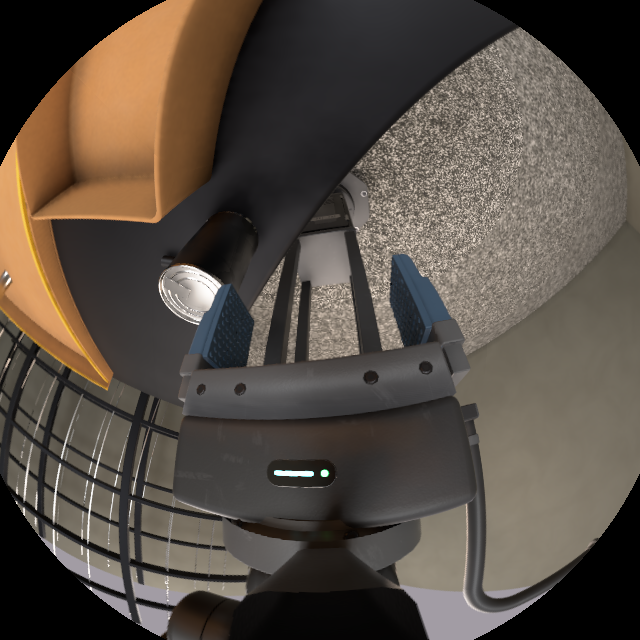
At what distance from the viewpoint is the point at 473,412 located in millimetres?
254

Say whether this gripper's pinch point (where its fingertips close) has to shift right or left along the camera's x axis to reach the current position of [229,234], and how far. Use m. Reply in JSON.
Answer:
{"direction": "left", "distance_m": 0.077}

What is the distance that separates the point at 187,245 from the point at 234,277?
0.052 metres

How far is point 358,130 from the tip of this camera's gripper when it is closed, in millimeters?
150

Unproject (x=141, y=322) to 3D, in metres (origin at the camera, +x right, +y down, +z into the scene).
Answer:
(-0.372, 0.005, 0.337)

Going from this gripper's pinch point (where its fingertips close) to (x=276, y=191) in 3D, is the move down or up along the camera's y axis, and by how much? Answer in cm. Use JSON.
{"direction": "up", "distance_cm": 10.7}

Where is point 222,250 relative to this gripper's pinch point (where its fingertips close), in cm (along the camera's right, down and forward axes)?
(-7.5, -3.9, 2.5)

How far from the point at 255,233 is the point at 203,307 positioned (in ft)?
0.321

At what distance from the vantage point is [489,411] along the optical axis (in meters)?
1.432

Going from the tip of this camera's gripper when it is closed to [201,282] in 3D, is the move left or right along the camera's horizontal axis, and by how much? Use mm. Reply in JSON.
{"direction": "left", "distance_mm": 86}

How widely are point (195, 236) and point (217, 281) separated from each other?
0.204 ft

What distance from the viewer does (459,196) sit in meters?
0.743

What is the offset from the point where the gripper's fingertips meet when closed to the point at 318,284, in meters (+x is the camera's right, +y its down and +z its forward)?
(-0.001, -0.085, 0.480)

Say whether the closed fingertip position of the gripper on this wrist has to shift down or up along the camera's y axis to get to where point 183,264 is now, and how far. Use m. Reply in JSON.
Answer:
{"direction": "up", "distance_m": 0.022}

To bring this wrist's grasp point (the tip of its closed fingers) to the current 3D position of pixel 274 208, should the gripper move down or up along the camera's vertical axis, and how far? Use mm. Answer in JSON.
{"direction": "up", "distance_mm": 95}

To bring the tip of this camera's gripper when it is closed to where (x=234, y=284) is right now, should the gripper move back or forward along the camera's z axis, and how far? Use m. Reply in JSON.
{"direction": "forward", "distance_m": 0.032}

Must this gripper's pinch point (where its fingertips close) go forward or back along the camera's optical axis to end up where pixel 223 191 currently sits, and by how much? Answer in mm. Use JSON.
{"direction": "forward", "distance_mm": 43}

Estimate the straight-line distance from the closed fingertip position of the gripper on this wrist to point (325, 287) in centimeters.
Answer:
110.9

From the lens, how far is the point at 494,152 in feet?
1.713

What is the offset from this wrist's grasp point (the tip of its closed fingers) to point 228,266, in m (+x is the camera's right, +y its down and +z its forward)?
(-0.069, -0.025, 0.025)
